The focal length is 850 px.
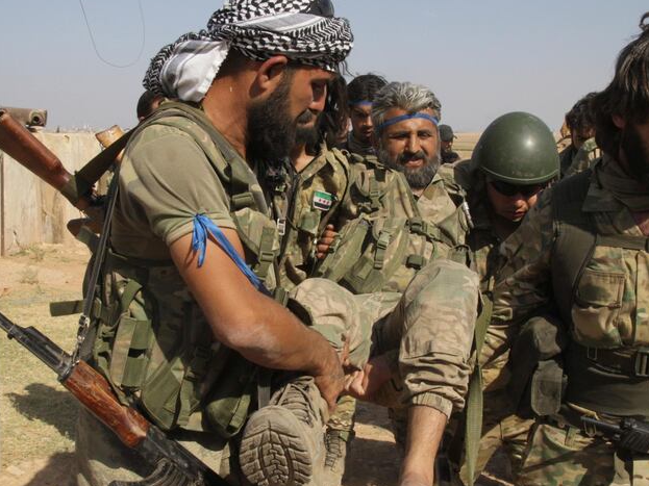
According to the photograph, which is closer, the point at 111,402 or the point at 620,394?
the point at 111,402

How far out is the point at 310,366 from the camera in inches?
102

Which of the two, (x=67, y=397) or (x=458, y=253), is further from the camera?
(x=67, y=397)

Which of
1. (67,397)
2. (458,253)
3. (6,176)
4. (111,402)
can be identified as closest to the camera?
(111,402)

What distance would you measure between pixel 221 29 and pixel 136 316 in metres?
0.91

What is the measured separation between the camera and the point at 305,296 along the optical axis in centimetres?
300

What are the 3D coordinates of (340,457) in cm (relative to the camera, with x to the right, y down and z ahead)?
(10, 144, 565)

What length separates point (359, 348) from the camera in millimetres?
3179

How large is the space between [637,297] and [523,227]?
56 centimetres

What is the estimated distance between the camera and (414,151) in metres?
5.22

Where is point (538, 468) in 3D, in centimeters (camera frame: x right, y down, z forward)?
(88, 93, 345)

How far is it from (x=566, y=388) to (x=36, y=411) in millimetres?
4488

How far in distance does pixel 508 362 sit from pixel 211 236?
191 cm

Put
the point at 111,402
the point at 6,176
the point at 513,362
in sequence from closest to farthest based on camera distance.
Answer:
the point at 111,402, the point at 513,362, the point at 6,176

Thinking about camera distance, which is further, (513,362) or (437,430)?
(513,362)

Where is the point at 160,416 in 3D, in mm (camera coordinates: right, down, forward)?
(-491, 523, 2552)

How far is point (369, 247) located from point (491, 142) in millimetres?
886

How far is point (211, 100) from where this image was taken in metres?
2.67

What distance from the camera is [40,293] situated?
35.0 ft

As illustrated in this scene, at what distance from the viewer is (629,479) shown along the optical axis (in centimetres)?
327

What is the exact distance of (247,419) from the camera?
8.63ft

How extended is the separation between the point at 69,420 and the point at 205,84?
178 inches

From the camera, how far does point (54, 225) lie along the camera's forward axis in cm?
1410
